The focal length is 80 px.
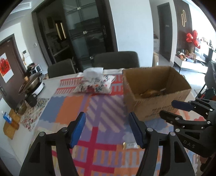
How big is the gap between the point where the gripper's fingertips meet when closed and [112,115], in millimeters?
216

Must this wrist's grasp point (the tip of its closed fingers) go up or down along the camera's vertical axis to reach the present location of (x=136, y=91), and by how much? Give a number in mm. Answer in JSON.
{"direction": "up", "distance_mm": 38}

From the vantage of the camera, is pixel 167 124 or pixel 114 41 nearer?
pixel 167 124

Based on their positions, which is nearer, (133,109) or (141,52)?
(133,109)

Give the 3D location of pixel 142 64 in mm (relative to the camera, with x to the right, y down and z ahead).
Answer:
(623, -486, 1302)

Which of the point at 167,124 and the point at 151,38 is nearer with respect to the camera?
the point at 167,124

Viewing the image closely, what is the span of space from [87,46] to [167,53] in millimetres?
2663

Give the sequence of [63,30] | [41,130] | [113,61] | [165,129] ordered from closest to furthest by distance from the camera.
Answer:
[165,129] < [41,130] < [113,61] < [63,30]

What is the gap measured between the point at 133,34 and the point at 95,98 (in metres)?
1.140

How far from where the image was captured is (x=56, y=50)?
2.160m

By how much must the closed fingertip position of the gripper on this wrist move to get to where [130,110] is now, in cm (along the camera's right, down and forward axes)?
(7.4, 2.3, 12.3)

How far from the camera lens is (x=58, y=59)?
183.4cm

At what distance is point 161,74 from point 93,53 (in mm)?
1353

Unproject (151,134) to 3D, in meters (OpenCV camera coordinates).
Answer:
(0.045, 0.042, 0.066)

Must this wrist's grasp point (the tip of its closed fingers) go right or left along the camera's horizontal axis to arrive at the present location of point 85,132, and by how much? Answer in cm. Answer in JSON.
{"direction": "left", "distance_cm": 8.7}

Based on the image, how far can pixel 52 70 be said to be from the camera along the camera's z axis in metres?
0.774

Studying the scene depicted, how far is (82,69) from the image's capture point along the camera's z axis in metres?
1.628

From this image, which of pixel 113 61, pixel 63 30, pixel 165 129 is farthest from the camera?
pixel 63 30

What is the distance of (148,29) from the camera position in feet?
2.838

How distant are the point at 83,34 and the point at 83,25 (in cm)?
15.7

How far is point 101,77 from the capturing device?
16.92 inches

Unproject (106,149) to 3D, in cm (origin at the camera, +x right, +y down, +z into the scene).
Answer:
(-0.2, 19.5, 23.7)

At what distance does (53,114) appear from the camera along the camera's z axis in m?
0.386

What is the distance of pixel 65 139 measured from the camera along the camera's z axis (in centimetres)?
6.4

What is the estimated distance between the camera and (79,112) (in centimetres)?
37.2

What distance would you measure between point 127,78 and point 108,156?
0.292 metres

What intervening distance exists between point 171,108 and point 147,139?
0.255 metres
